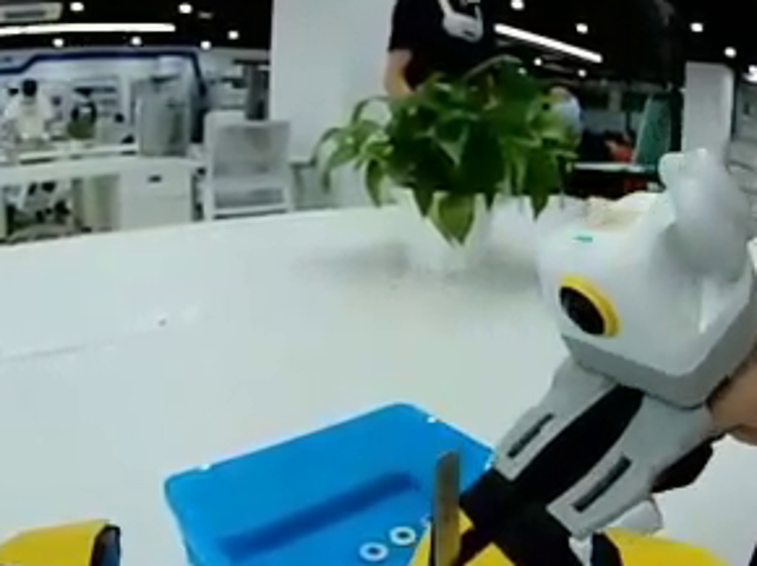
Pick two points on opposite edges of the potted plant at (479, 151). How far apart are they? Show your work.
Real size ≈ 31.7 cm
Edge pixels: (367, 187), (564, 124)
Size in pixels = √((564 - 367)² + (187 - 124)²) = 207 px
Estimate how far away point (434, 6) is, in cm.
160.8
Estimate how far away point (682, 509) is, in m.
0.301
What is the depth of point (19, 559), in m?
0.077
